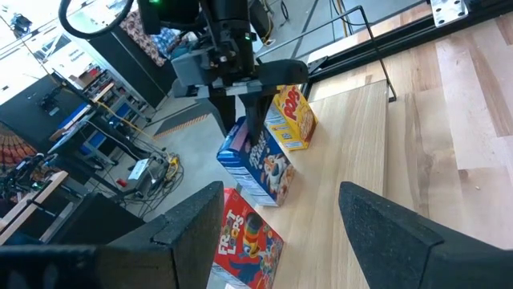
[request] What is the current distance between the fingertips and the yellow box near 291,119 in mm? Number only.
[reply] 313
[request] Teleop check — nudging the hand 85 millimeters forward, would it still be short of the red box near 250,246?
[reply] yep
[request] In camera terms, does the TCP go up or down to point at the red box near 250,246?
[reply] down
[request] What depth does the camera see the blue box near 257,164 at in mm? Number only.
[reply] 356
[request] What is the lateral distance, with direction, from the gripper tips to the red box near 250,246 in mm?
[reply] left 20
